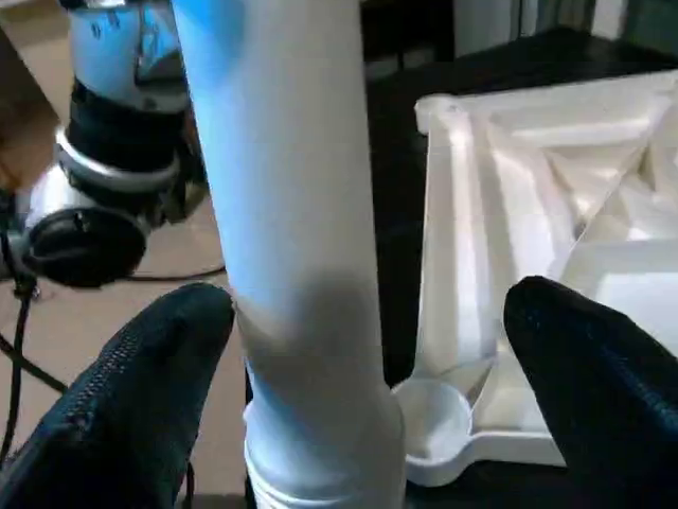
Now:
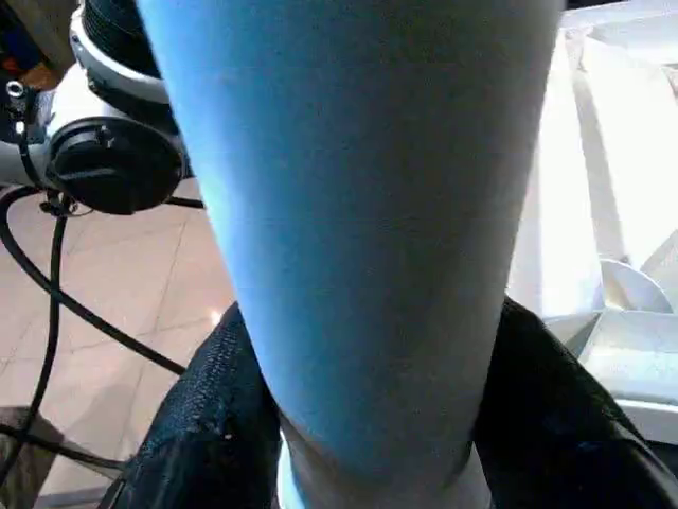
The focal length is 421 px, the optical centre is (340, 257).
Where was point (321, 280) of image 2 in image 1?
[253, 356]
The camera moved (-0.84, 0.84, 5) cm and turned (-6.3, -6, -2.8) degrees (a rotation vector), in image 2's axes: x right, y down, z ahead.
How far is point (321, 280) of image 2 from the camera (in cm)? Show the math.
In image 1: (253, 356)
Lens distortion: small
With the camera's turn undone = (253, 356) rotated by (6.3, 6, 2.8) degrees = (296, 304)
Parallax in x = 296 - 321 = -25 px
Pixels from centre = 296 - 340 = -44 px
Depth = (focal length * move right - pixels from centre * move ahead) / parallax = (421 * (-0.84) - (-44) * 5) / (-25) = (-353.64 - (-220)) / (-25) = -133.64 / (-25) = 5.3 cm
